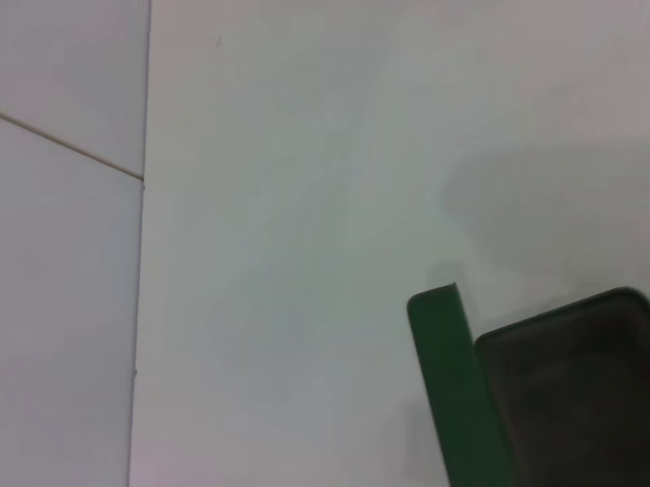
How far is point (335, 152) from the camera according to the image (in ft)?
1.11

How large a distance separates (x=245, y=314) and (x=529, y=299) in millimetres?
158

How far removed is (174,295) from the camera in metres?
0.39

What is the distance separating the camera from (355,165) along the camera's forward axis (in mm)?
327

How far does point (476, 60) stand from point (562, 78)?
4.4cm

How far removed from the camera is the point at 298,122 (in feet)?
1.19

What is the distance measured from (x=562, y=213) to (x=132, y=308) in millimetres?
264

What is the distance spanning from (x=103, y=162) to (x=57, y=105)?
4.5 cm

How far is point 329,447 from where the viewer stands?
29.3 centimetres

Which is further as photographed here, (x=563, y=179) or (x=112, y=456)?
(x=112, y=456)

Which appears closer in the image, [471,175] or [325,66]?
[471,175]

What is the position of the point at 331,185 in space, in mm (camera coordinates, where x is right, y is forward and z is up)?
(7, 334, 33)

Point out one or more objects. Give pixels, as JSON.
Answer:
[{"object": "green lid", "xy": [449, 391]}]

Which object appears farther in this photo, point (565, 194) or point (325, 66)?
point (325, 66)

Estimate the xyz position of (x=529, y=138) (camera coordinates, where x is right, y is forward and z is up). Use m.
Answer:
(0.092, 0.273, 0.047)

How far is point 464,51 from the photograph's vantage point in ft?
1.00

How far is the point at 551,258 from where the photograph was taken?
0.835 ft

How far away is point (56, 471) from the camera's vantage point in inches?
12.88
